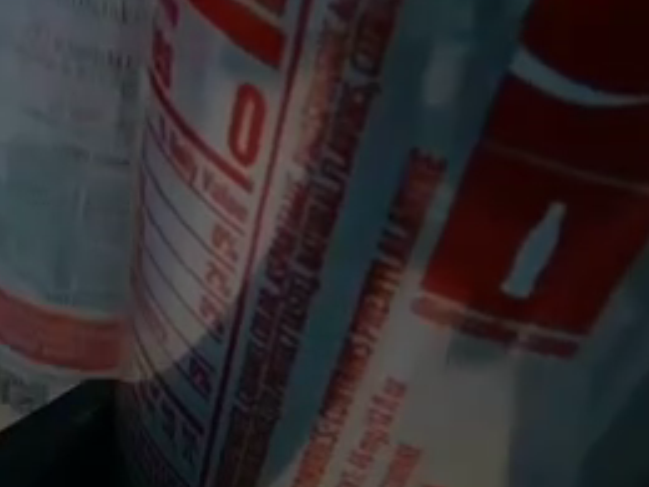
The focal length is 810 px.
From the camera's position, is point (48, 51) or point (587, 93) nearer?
point (587, 93)

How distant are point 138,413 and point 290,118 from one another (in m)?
0.042

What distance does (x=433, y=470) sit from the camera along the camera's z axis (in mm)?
73

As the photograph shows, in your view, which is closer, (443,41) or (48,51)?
(443,41)

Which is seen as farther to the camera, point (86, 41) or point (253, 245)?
point (86, 41)

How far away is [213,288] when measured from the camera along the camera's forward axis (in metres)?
0.071

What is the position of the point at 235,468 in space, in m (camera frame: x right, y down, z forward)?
(-0.009, 0.022, 0.079)

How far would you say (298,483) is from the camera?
77 millimetres

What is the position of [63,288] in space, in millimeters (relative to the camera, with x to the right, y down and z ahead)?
(-45, 8, 137)

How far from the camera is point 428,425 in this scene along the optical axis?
0.070 metres

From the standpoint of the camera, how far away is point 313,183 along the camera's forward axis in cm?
6.2

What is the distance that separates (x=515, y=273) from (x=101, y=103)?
0.225ft

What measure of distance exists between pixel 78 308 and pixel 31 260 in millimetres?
12

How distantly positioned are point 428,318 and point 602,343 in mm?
14

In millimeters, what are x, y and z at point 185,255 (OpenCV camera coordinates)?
(-12, 1, 72)

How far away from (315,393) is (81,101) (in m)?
0.059

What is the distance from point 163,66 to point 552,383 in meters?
0.042

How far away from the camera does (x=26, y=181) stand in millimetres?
122

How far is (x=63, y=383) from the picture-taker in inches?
6.16

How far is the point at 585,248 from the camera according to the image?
5.9 cm

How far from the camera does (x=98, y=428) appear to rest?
0.300ft
